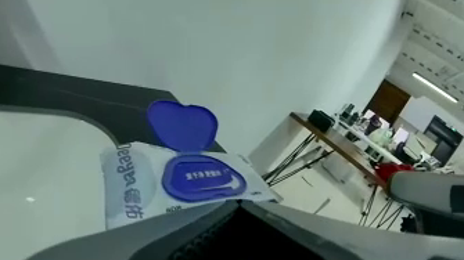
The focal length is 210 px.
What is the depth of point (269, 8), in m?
0.559
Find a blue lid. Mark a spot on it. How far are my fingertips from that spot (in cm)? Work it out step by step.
Where the fingertips would meet: at (247, 197), depth ~ 11.0 cm
Blue lid: at (186, 129), depth ~ 28.4 cm
Forward = object depth - fingertip depth = 28.4 - 11.0 = 17.4 cm
Right of the fingertips ~ -7.3 cm
Down from the fingertips ~ -1.5 cm
Total distance = sqrt(forward**2 + right**2 + down**2) = sqrt(17.4**2 + (-7.3)**2 + (-1.5)**2) = 18.9 cm
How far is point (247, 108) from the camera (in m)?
0.811
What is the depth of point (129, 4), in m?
0.306
